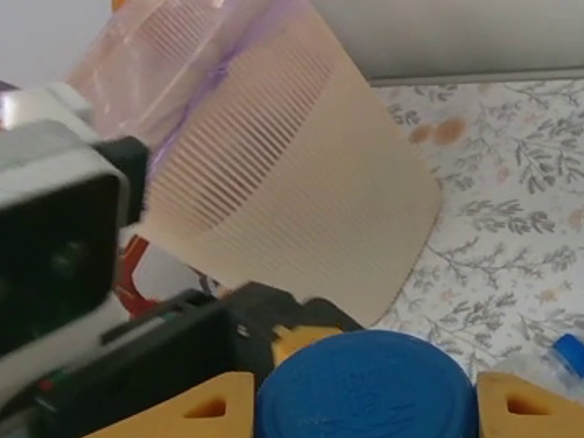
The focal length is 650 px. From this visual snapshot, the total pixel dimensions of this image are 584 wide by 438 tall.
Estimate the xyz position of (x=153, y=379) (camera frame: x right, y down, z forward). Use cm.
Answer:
(-3.5, 4.1, 17.5)

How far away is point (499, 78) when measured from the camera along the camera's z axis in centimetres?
69.3

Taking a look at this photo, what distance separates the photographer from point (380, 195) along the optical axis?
1.876 ft

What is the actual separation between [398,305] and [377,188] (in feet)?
0.381

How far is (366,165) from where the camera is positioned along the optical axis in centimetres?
55.5

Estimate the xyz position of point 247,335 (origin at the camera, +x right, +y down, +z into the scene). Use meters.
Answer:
(-0.012, 0.032, 0.186)

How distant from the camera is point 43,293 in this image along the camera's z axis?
0.479ft

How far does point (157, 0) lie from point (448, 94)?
0.336 metres

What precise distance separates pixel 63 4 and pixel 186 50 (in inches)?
6.85

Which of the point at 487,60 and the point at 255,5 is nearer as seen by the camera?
the point at 255,5

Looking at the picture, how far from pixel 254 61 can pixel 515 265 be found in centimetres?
27.8

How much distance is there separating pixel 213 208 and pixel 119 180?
0.347m

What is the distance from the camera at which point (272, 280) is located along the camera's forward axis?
0.549 m

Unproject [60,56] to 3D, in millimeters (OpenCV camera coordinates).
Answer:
(-259, -183, 748)

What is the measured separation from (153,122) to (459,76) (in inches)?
17.22

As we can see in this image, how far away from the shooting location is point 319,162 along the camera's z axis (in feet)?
1.708

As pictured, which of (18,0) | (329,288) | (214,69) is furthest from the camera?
(18,0)

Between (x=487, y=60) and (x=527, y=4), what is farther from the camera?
(x=487, y=60)

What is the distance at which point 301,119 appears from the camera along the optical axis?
502mm

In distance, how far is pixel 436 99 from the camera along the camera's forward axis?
74.6 centimetres

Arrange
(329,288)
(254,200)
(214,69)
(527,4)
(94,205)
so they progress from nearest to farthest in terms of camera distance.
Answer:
(94,205)
(214,69)
(254,200)
(329,288)
(527,4)

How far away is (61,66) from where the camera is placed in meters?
0.751

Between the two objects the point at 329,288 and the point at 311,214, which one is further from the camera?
the point at 329,288
